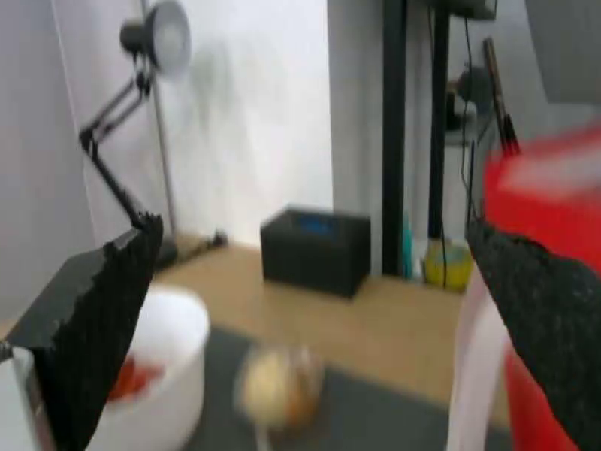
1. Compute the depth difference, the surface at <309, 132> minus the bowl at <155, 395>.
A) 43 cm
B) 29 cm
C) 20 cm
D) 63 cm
A
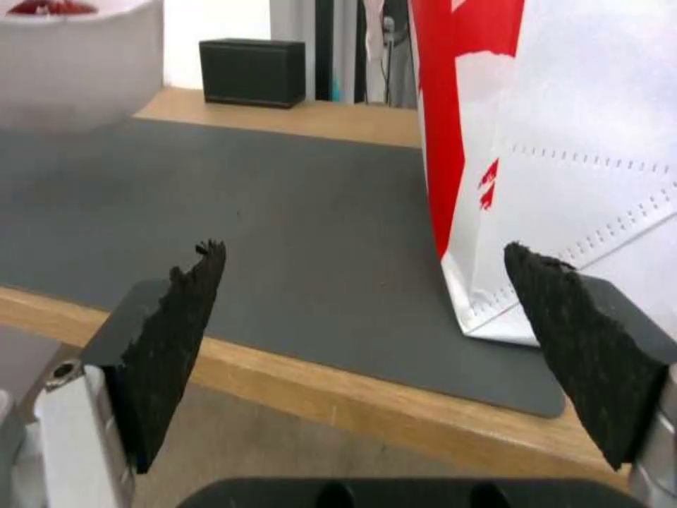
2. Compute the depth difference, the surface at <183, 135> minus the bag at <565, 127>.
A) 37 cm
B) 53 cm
A
